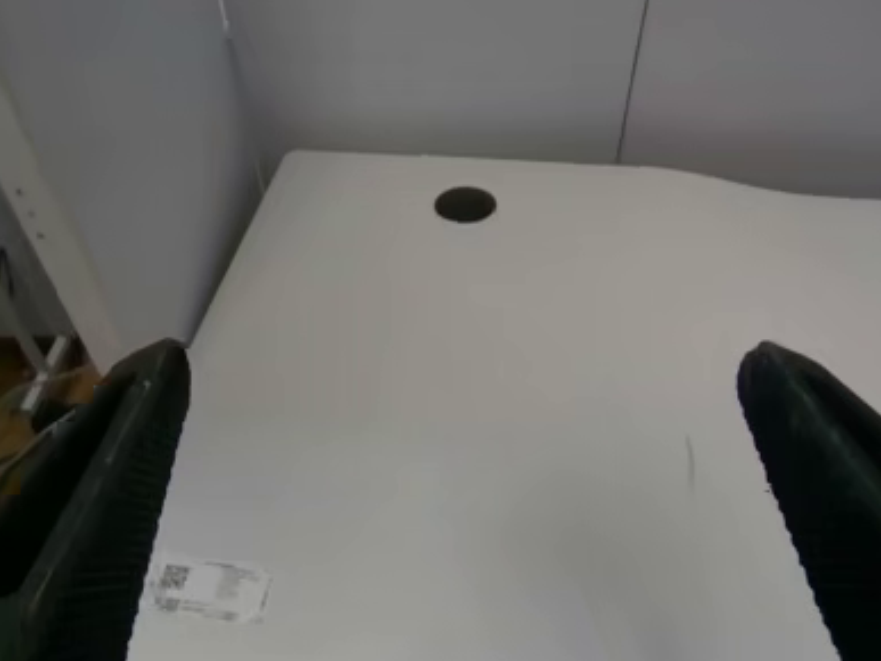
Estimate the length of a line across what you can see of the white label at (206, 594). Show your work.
Actual span ≈ 3.3 cm
Opposite edges: (203, 616), (213, 562)
Span in the image = √((213 - 203)² + (616 - 562)²) = 55 px
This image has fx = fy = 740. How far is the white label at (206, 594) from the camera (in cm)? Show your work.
Distance = focal length × actual span / span in the image = 740 × 3.3 / 55 = 44.4 cm
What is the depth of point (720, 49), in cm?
67.3
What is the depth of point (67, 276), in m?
0.456
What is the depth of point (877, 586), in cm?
8.6
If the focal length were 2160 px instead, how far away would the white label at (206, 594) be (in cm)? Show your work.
Distance = focal length × actual span / span in the image = 2160 × 3.3 / 55 = 129.6 cm
